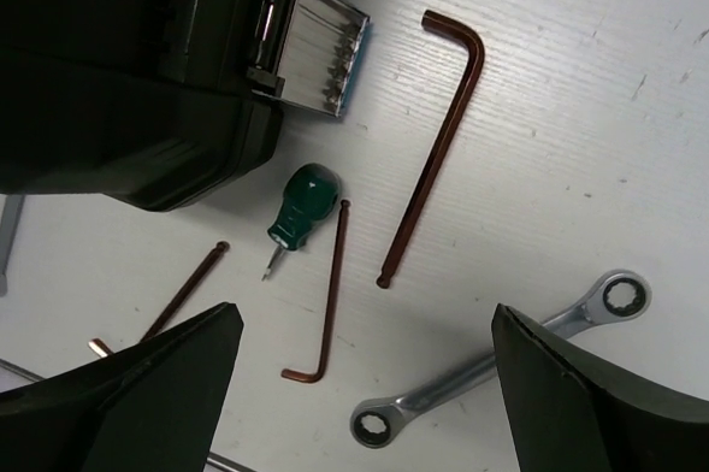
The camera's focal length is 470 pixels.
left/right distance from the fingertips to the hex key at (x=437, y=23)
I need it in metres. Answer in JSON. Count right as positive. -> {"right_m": 0.037}
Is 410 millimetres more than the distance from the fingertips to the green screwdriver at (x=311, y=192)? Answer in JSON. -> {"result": true}
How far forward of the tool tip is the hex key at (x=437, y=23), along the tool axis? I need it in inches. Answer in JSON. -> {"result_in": 8.4}
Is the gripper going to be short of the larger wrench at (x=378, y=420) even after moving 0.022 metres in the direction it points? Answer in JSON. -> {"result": true}
